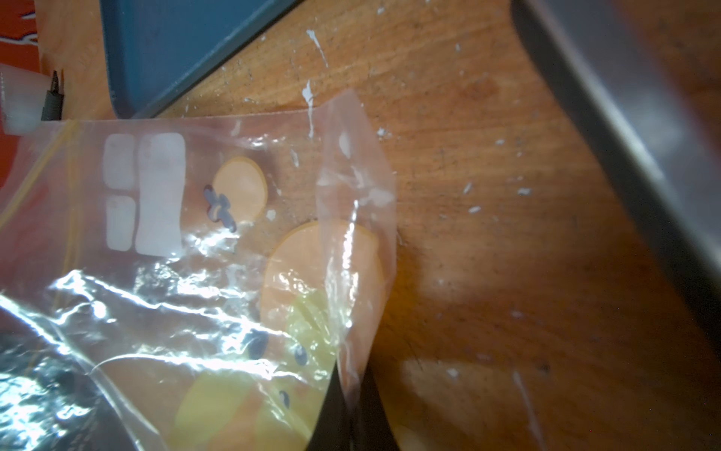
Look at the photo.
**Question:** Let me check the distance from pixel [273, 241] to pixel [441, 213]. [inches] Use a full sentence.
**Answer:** Pixel [273, 241] and pixel [441, 213] are 3.0 inches apart.

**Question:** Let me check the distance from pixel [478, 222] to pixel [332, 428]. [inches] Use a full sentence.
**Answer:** Pixel [478, 222] and pixel [332, 428] are 2.5 inches apart.

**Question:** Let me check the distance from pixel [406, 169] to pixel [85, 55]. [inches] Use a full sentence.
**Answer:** Pixel [406, 169] and pixel [85, 55] are 16.2 inches apart.

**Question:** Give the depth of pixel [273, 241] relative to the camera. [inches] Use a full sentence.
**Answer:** From the lens, pixel [273, 241] is about 4.7 inches away.

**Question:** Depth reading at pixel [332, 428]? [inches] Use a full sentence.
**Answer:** The camera sees pixel [332, 428] at a depth of 2.4 inches.

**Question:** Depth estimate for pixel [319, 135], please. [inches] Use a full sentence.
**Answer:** From where the picture was taken, pixel [319, 135] is about 4.1 inches away.

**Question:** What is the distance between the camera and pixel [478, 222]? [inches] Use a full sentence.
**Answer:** The depth at pixel [478, 222] is 2.9 inches.

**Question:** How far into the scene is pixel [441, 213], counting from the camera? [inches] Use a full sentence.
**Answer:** Pixel [441, 213] sits 3.1 inches from the camera.

